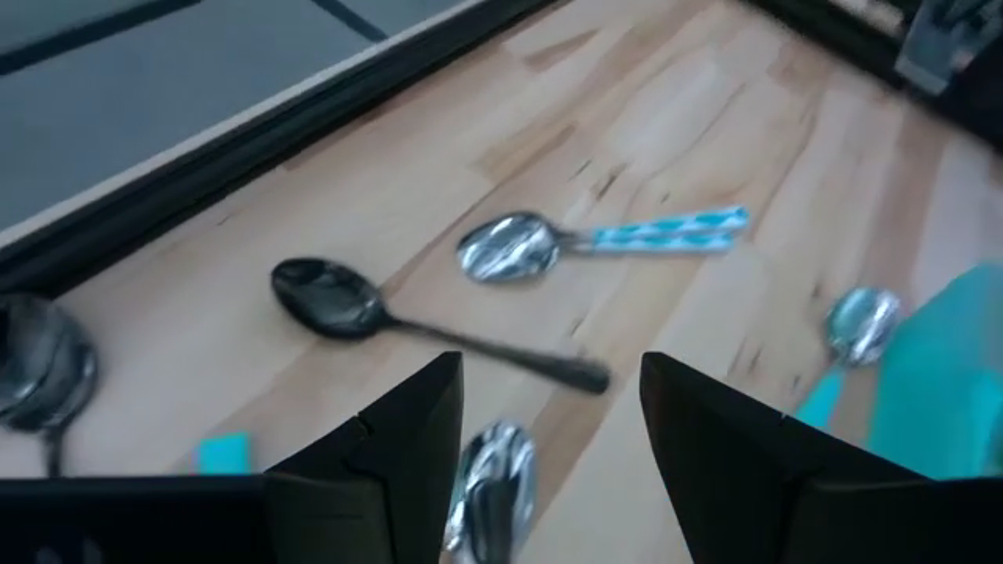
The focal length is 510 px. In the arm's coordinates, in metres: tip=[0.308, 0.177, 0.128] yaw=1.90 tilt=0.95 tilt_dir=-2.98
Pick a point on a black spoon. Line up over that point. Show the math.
Black spoon: at (339, 298)
Where the gripper would land: (466, 490)
Offset right in the image ≈ -0.063 m
Offset up in the image ≈ 0.081 m
Image right, in the arm's axes = (cos(yaw), sin(yaw)) = (cos(1.90), sin(1.90)) = (-0.323, 0.946)
Image up, in the arm's axes = (-sin(yaw), cos(yaw)) = (-0.946, -0.323)
Move = offset right × image right + offset up × image up = -0.063 × (-0.323, 0.946) + 0.081 × (-0.946, -0.323) = (-0.056, -0.086) m
Target = tip + move = (0.308, 0.177) + (-0.056, -0.086) = (0.252, 0.091) m
Length of the move = √((-0.056)² + (-0.086)²) = 0.103 m
Lined up before the move (within 0.02 m)? 0.103 ≥ 0.02, so no
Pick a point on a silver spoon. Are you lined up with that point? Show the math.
Silver spoon: at (494, 469)
Where the gripper would land: (466, 490)
Offset right in the image ≈ 0.011 m
Offset up in the image ≈ 0.009 m
Image right, in the arm's axes = (cos(yaw), sin(yaw)) = (cos(1.90), sin(1.90)) = (-0.323, 0.946)
Image up, in the arm's axes = (-sin(yaw), cos(yaw)) = (-0.946, -0.323)
Move = offset right × image right + offset up × image up = 0.011 × (-0.323, 0.946) + 0.009 × (-0.946, -0.323) = (-0.012, 0.007) m
Target = tip + move = (0.308, 0.177) + (-0.012, 0.007) = (0.296, 0.184) m
Length of the move = √((-0.012)² + 0.007²) = 0.014 m
Lined up (within 0.02 m)? 0.014 < 0.02, so yes
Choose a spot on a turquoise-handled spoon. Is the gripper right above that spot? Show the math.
Turquoise-handled spoon: at (510, 248)
Where the gripper would land: (466, 490)
Offset right in the image ≈ 0.020 m
Offset up in the image ≈ 0.129 m
Image right, in the arm's axes = (cos(yaw), sin(yaw)) = (cos(1.90), sin(1.90)) = (-0.323, 0.946)
Image up, in the arm's axes = (-sin(yaw), cos(yaw)) = (-0.946, -0.323)
Move = offset right × image right + offset up × image up = 0.020 × (-0.323, 0.946) + 0.129 × (-0.946, -0.323) = (-0.128, -0.023) m
Target = tip + move = (0.308, 0.177) + (-0.128, -0.023) = (0.180, 0.154) m
Length of the move = √((-0.128)² + (-0.023)²) = 0.130 m
Lined up (within 0.02 m)? 0.130 ≥ 0.02, so no
